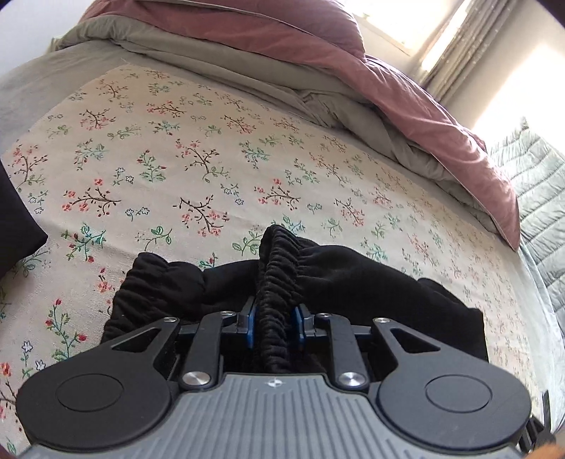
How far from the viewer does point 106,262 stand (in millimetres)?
177

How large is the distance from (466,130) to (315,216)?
1254 millimetres

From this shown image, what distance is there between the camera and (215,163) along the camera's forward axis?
297mm

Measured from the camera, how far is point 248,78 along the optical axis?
1.492 ft

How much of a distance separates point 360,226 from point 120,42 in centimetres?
67.3

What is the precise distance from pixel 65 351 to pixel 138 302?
3.29 inches

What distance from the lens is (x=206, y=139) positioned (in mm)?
316

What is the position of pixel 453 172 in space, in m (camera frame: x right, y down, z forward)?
(0.499, -0.193, 0.595)

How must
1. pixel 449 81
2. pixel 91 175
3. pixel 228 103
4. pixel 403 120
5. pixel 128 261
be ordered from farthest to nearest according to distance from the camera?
1. pixel 449 81
2. pixel 403 120
3. pixel 228 103
4. pixel 91 175
5. pixel 128 261

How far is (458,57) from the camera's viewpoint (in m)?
1.369

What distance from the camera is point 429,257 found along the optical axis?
1.266 feet

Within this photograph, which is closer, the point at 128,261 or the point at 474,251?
the point at 128,261

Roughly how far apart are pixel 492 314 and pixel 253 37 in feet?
2.504

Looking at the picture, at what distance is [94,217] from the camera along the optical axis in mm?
192

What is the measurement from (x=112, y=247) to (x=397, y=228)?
386 mm

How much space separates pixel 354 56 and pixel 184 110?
0.422m

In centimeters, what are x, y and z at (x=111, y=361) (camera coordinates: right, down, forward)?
(-4.8, 3.5, 6.0)

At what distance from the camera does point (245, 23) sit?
418 millimetres

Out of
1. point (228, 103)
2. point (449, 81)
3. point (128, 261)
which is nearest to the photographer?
point (128, 261)

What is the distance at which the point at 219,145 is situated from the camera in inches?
12.53

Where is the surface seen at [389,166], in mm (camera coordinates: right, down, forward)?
(258, -169, 536)

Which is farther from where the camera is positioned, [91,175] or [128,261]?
[91,175]

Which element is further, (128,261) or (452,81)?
(452,81)
